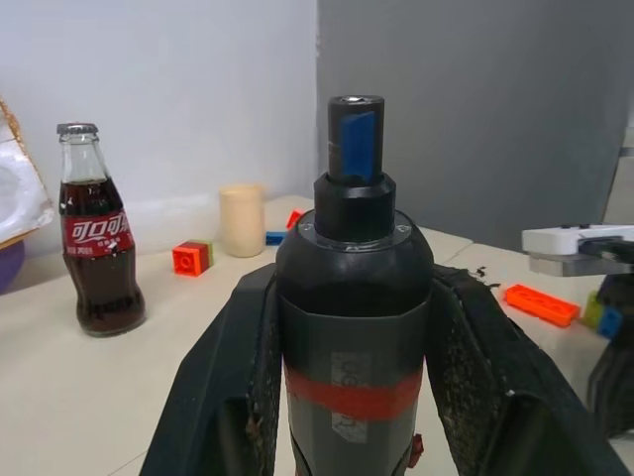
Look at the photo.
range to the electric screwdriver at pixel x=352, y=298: 7.1 cm
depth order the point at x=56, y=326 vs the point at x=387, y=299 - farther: the point at x=56, y=326
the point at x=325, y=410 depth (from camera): 8.4 cm
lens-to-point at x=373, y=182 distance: 7.0 cm
